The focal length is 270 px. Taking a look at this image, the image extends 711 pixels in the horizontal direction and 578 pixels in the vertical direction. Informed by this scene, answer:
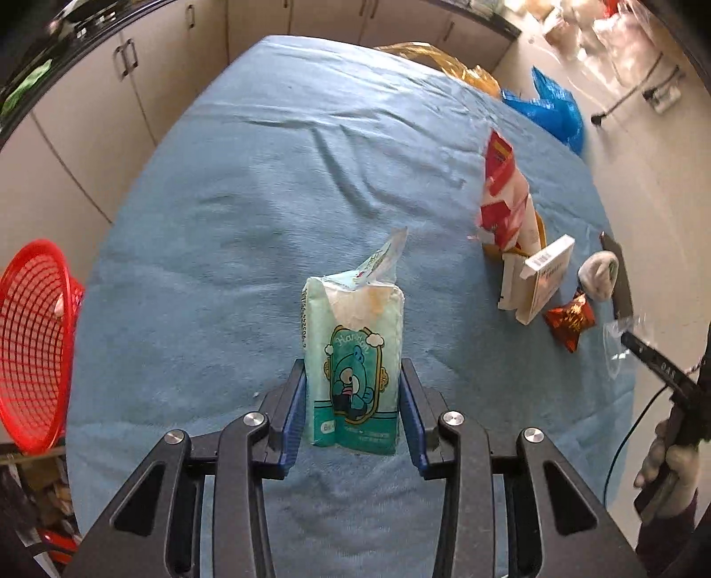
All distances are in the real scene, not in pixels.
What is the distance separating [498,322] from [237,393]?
205 mm

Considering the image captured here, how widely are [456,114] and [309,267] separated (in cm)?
31.1

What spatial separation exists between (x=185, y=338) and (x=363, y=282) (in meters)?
0.124

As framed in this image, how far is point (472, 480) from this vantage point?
51 mm

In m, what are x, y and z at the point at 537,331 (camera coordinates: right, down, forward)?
(0.175, 0.033, 0.217)

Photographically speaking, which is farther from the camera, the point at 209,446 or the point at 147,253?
the point at 147,253

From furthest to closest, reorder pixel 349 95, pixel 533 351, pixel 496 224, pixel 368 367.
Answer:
pixel 349 95 → pixel 533 351 → pixel 496 224 → pixel 368 367

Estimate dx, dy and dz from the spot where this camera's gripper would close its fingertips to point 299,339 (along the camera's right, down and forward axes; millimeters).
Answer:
(-33, -8, 37)

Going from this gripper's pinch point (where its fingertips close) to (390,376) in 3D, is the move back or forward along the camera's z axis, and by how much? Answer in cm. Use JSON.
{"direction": "back", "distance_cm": 3.0}

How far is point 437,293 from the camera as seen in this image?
201 mm

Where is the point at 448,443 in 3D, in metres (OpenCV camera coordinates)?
(0.029, 0.044, 0.071)

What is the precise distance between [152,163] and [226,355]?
18.9cm

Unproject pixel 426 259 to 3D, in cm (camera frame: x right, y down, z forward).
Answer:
(5.7, -2.9, 20.7)

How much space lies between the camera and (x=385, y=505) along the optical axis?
5.70 inches

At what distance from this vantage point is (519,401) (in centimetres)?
19.1

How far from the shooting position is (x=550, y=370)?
0.683ft

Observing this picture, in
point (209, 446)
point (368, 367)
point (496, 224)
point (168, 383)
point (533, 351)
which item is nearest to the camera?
point (209, 446)

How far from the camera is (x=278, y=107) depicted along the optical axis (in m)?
0.226

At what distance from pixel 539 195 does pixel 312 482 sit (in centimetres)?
40.0

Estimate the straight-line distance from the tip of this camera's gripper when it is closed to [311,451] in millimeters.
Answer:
68

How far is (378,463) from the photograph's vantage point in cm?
15.4

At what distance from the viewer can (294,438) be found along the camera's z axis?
0.078 meters

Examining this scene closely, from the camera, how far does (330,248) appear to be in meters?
0.191

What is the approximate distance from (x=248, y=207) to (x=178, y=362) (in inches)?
4.72

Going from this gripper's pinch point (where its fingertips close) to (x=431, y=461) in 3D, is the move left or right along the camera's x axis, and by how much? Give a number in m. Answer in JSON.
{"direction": "right", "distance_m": 0.022}

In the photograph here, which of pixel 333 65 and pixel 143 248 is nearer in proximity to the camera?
pixel 143 248

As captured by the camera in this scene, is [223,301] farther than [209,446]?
Yes
